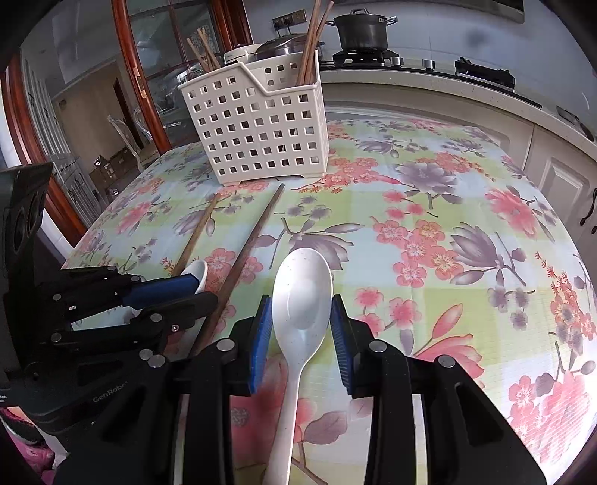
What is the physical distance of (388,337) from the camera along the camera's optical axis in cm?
12.4

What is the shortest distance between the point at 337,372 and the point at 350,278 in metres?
0.07

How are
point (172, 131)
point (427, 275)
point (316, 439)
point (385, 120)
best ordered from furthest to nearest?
point (172, 131), point (385, 120), point (427, 275), point (316, 439)

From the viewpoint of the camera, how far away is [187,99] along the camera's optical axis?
19.6 cm

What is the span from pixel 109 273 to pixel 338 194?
0.22 meters

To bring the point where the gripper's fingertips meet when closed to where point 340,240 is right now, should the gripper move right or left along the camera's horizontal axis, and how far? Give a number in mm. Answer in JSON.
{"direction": "right", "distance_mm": 32}

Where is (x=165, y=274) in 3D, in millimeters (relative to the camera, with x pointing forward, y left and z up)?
(197, 132, -27)

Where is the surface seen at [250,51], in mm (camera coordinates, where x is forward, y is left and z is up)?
(893, 267, 1059)

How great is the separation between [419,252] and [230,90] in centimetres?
23.4

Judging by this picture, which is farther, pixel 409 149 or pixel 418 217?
pixel 409 149

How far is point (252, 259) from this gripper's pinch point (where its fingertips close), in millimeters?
76

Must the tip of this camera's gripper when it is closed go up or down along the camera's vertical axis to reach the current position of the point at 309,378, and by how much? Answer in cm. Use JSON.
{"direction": "down", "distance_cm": 3.9}

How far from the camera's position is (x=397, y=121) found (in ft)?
1.24

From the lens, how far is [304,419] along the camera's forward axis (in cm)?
10.0

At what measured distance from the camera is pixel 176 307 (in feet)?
0.39

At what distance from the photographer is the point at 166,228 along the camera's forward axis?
252 millimetres

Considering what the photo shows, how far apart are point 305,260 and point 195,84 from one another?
22.2 centimetres

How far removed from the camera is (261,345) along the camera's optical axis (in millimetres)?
86

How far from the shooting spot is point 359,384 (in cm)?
6.5

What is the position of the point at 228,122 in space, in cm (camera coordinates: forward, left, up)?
(21.8, 7.9, 13.7)

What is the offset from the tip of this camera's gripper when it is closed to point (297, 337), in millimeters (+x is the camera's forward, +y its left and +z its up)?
(-12, 3, -12)

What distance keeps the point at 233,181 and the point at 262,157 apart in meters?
0.06

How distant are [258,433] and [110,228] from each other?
0.40m

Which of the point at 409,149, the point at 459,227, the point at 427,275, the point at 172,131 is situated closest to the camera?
the point at 427,275

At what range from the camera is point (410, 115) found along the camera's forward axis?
50.6cm

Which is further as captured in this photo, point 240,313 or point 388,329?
point 240,313

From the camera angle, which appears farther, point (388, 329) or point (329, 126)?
point (329, 126)
